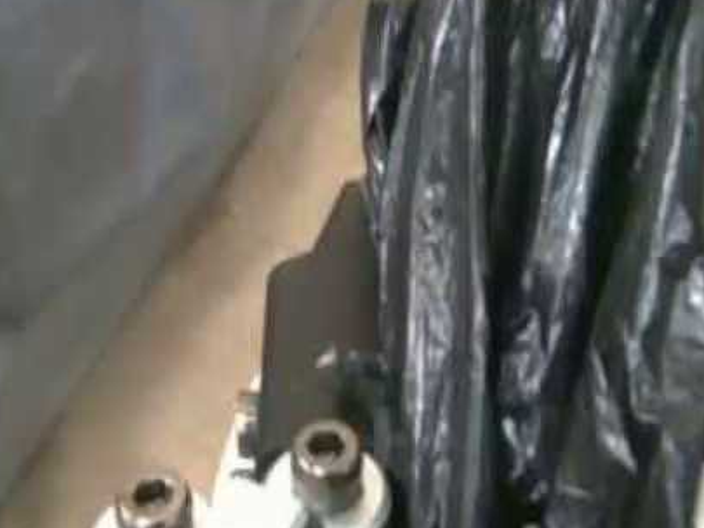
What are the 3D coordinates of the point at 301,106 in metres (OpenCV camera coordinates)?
(-0.048, -0.111, 0.811)

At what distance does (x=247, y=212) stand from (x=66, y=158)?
24.7cm

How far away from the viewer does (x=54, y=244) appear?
19.63 inches

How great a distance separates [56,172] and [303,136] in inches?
12.82

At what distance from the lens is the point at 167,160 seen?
0.588 metres

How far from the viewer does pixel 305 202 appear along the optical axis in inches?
28.79

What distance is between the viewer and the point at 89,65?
19.68 inches

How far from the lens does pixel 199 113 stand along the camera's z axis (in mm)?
612

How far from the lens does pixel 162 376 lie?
0.628 meters

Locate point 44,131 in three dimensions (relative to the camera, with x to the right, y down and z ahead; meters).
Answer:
(-0.175, -0.056, 0.474)

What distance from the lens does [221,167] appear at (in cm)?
75.9

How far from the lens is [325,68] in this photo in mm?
843

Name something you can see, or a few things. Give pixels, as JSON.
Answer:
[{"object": "bunched black liner", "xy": [544, 313]}]
